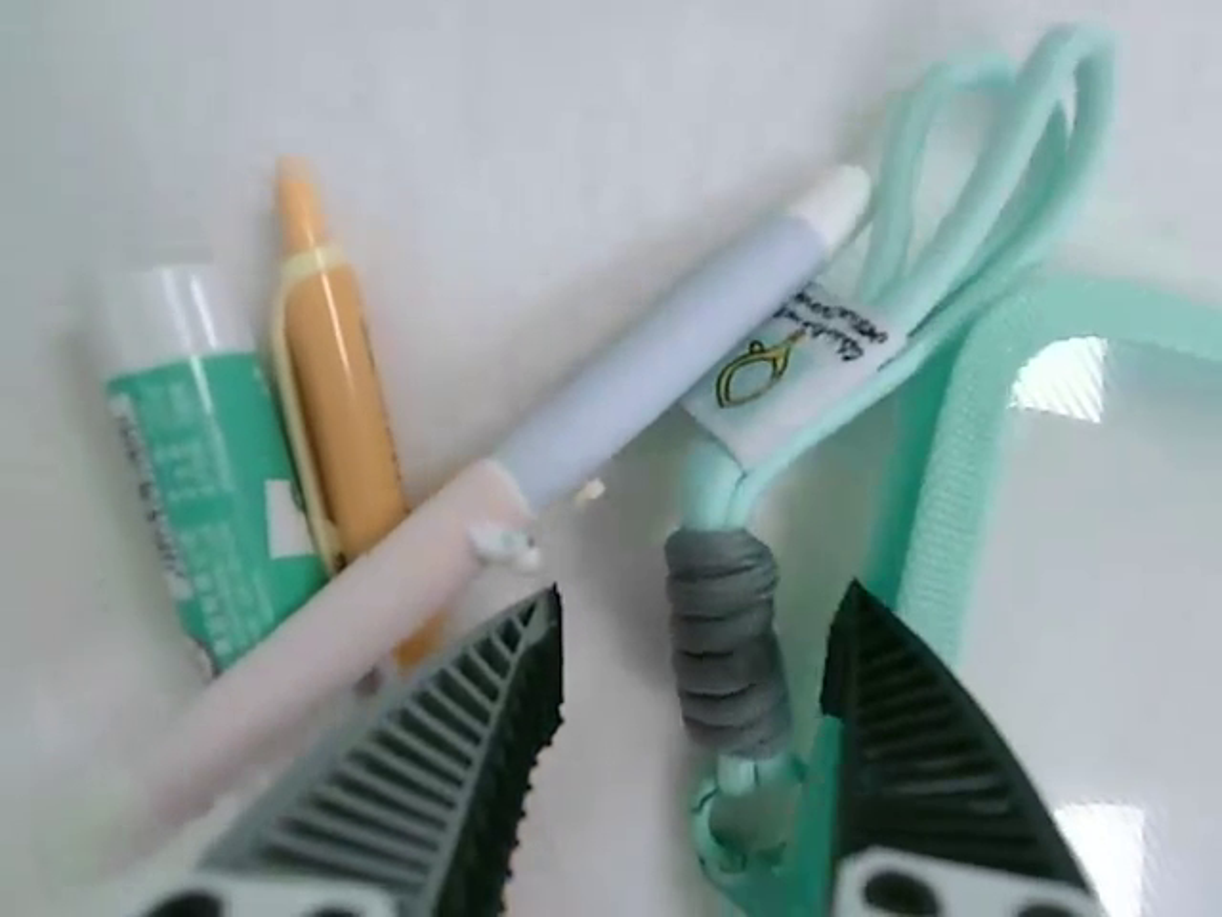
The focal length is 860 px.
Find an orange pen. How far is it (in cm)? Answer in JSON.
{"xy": [340, 404], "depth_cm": 12.4}
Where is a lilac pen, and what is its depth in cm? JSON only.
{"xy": [652, 375], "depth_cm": 12.4}
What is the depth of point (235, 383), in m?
0.117
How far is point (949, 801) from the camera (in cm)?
8.5
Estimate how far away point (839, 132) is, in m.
0.146
